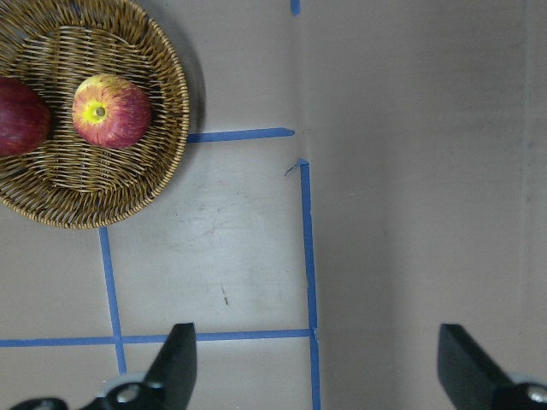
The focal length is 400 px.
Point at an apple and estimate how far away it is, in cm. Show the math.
Location: (111, 107)
Opposite edges: (108, 147), (114, 75)
Apparent size = sqrt((114 - 108)**2 + (147 - 75)**2) = 72 px
True size ~ 7.0 cm
Distance from the camera = focal length * true size / apparent size = 400 * 7.0 / 72 = 38.9 cm
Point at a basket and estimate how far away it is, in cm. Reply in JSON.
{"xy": [74, 184], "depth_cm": 44.2}
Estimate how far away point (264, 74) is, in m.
0.421
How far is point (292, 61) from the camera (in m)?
0.418
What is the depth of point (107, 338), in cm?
47.4
